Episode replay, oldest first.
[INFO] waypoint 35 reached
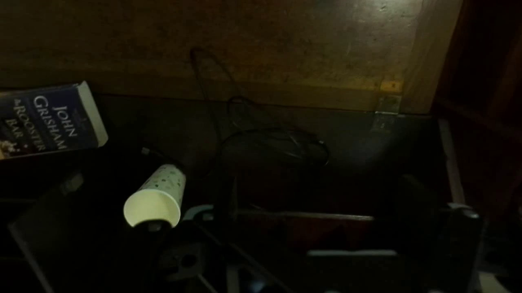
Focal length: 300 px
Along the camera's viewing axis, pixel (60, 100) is 0.47 meters out.
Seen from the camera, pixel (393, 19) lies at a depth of 0.47 meters.
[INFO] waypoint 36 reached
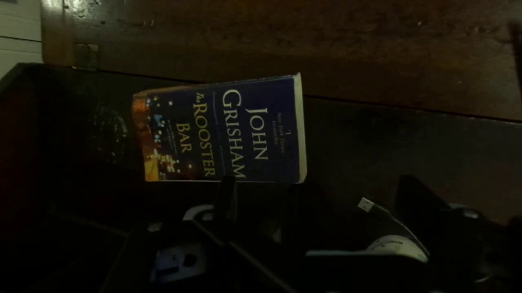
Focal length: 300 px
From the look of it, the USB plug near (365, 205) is 0.31 meters from the camera.
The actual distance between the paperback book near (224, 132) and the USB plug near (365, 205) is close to 0.16 meters.
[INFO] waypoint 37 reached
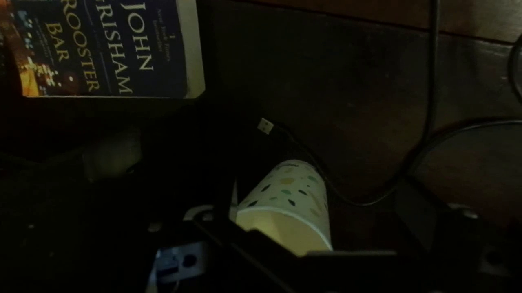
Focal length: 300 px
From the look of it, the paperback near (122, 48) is 0.26 meters from the camera.
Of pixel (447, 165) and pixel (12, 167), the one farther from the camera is pixel (12, 167).
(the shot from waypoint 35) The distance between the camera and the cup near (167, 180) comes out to 0.50 meters.
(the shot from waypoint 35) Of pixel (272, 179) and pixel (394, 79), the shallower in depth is pixel (394, 79).
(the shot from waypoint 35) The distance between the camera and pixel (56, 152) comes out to 0.55 meters.
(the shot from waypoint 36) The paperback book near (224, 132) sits 0.31 meters from the camera.
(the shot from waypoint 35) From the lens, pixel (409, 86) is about 0.51 meters away.
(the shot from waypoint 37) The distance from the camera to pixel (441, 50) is 0.22 meters.
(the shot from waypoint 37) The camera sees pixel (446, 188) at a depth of 0.26 meters.
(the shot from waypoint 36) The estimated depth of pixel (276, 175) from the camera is 0.30 meters.
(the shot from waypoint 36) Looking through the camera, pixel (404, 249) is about 0.27 meters away.
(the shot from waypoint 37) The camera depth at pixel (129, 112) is 0.32 meters.
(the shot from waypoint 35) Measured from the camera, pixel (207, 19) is 0.46 meters away.
